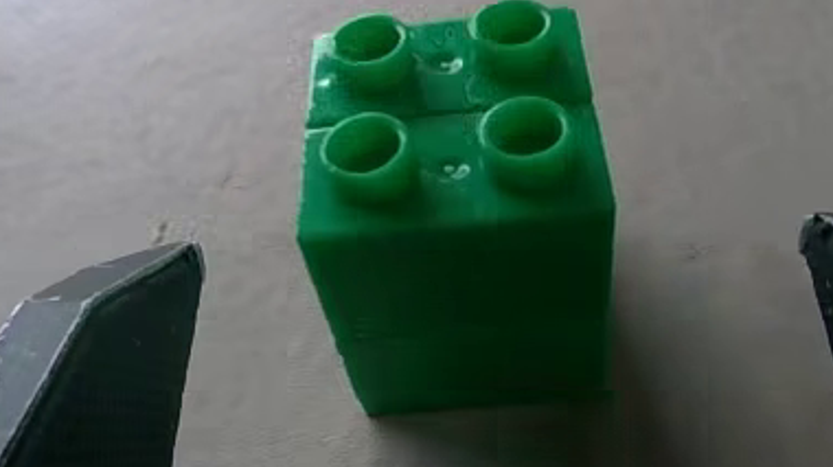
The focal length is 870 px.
**What does the green cube near (454, 207) measure lengthwise? I need it in cm. Digits only.**
5.0

**Check whether the width of the green cube near (454, 207) is under 7.8 centimetres. Return a boolean.**
true

**I'd like the distance from the camera to the green cube near (454, 207). I need it in cm. Digits only.**
9.2

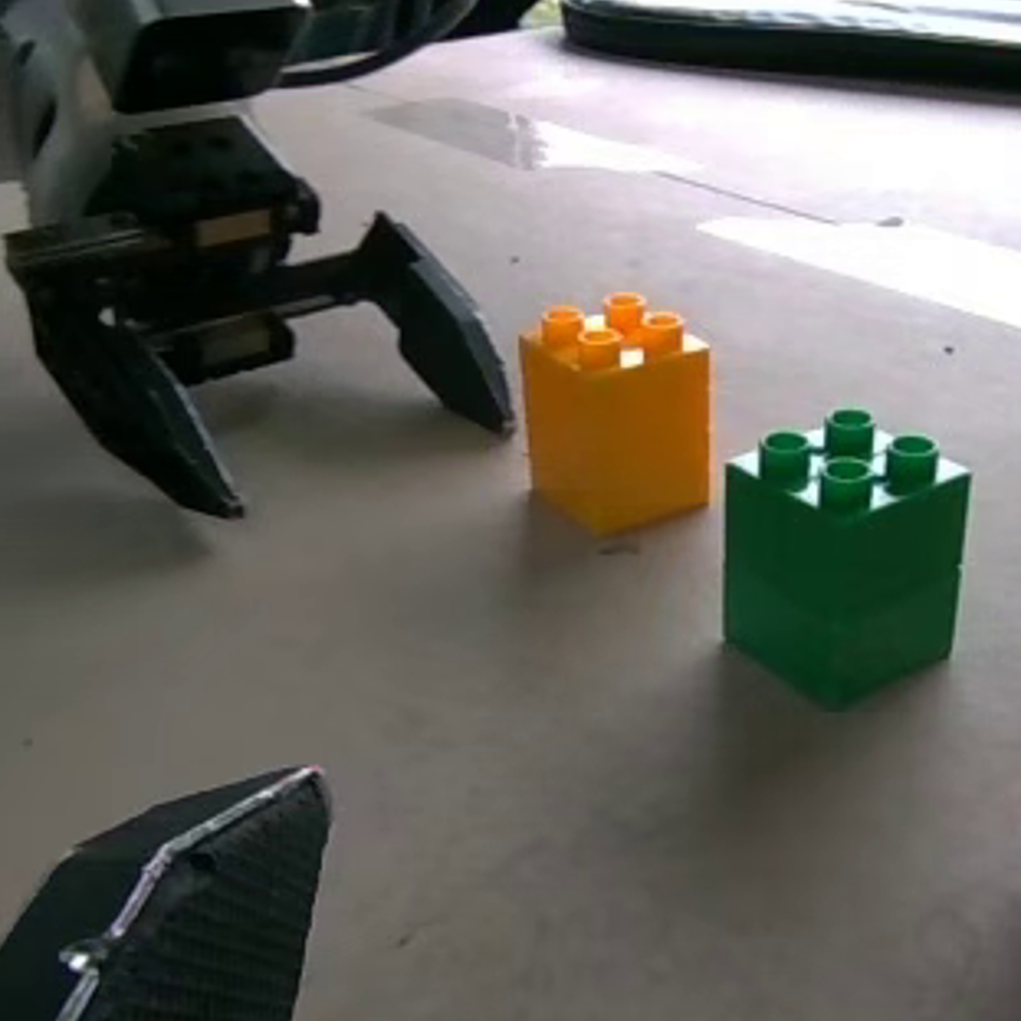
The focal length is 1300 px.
**Check whether the width of the yellow cube near (615, 418) is under 6 centimetres. Return a boolean.**
true

**I'd like the distance from the camera to the green cube near (845, 559). I need it in cm. Digits only.**
21.7

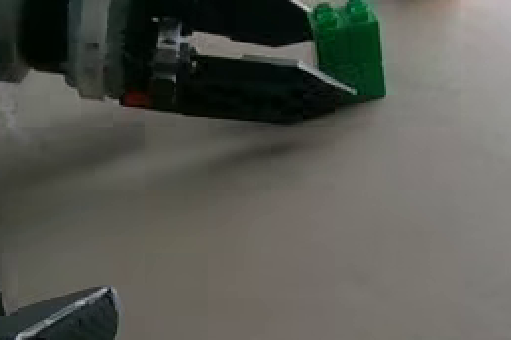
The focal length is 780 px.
**I'd like the distance from the camera to the green cube near (351, 46). I need it in cm. Digits only.**
36.1

